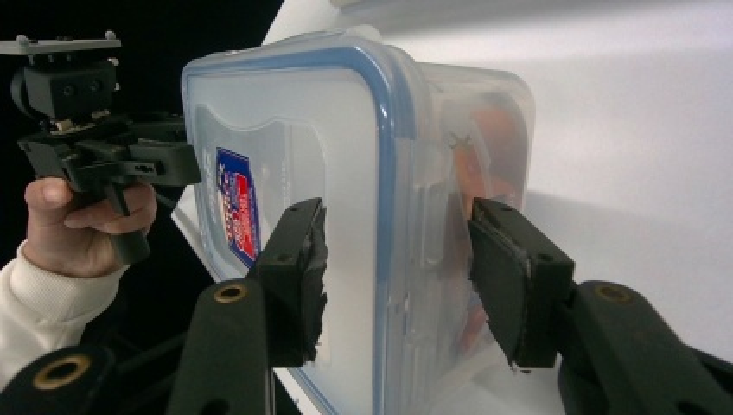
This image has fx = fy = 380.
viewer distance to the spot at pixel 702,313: 12.0 centimeters
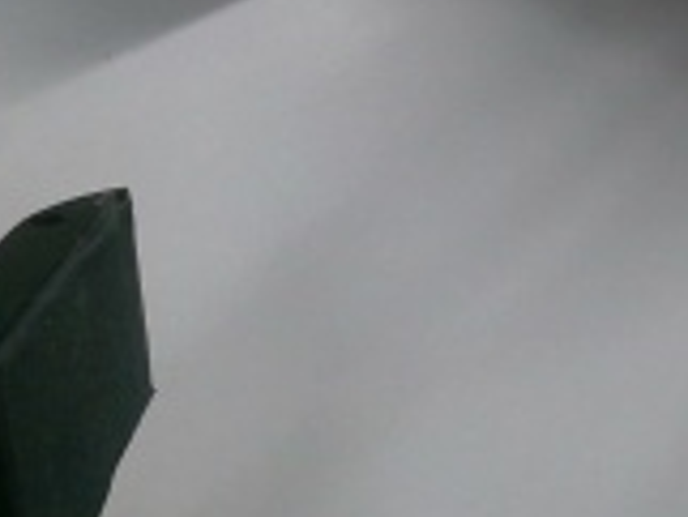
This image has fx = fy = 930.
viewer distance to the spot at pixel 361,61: 22.2 centimeters
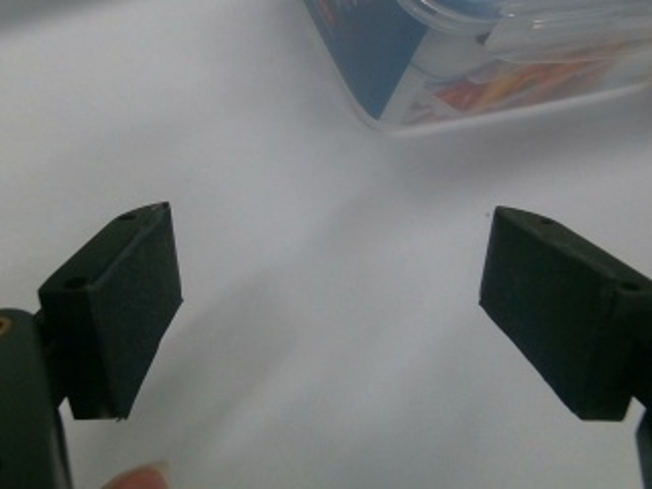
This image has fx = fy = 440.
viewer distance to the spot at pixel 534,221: 10.1 centimeters
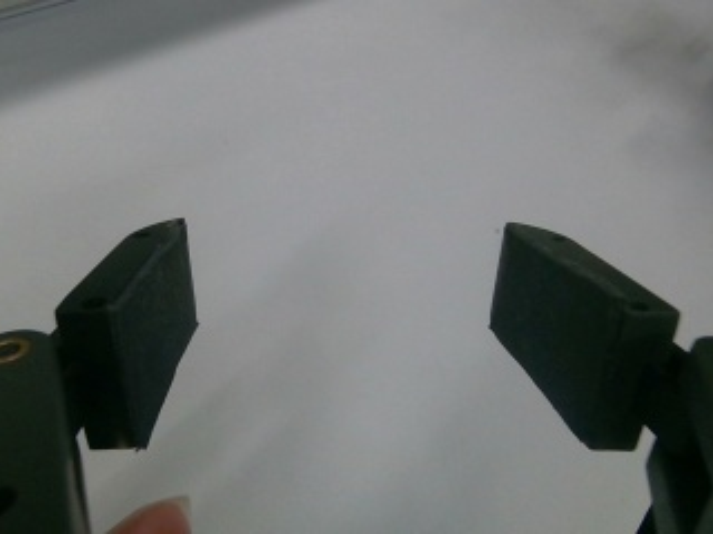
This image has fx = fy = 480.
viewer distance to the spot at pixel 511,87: 27.2 centimeters
